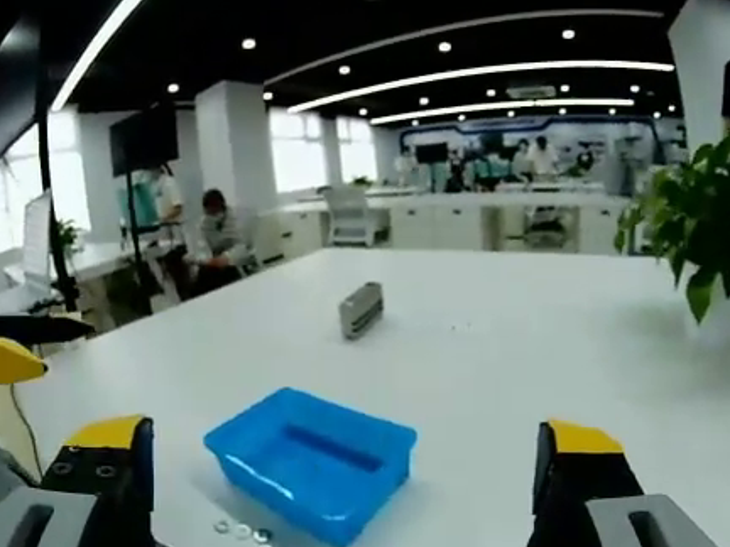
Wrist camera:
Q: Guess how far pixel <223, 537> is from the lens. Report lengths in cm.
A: 22.4 centimeters
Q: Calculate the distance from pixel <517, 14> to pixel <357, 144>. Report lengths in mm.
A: 3293 millimeters
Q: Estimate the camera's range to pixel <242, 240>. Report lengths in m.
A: 2.376 meters
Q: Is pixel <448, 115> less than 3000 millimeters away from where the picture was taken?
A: no
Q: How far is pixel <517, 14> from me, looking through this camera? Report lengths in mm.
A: 2673 millimeters
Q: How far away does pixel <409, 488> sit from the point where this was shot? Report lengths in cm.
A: 28.3 centimeters
